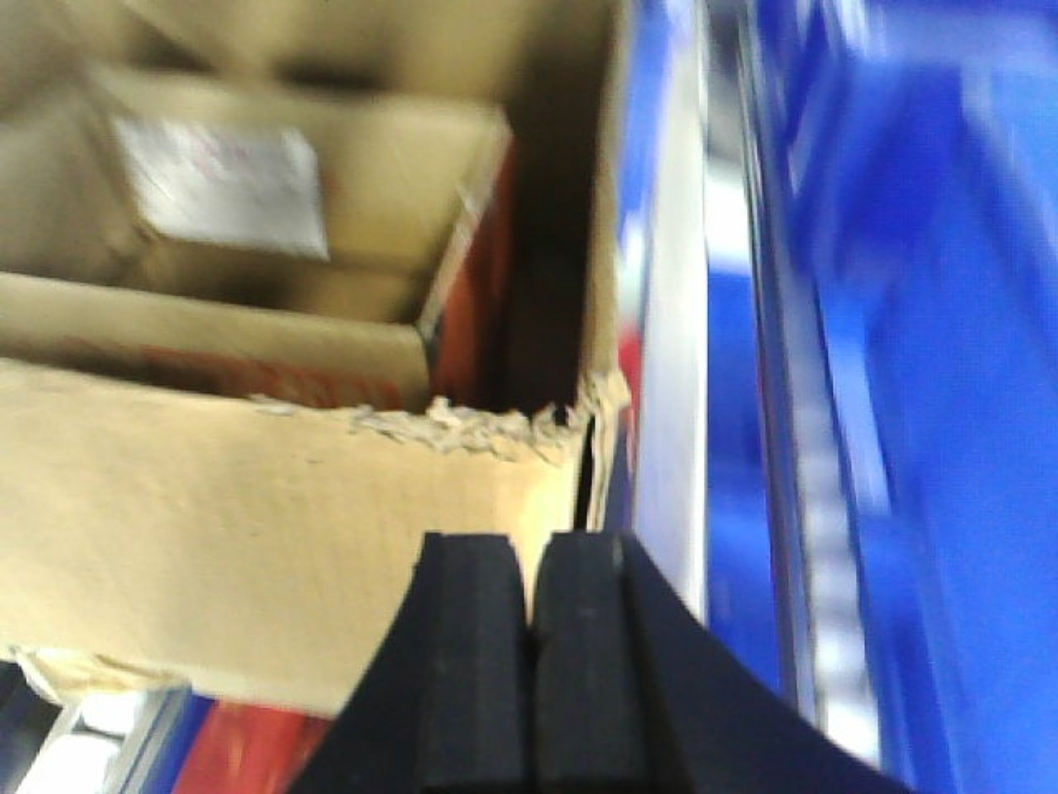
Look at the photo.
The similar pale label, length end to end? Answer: ~10.7 cm.
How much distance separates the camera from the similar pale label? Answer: ~43.8 cm.
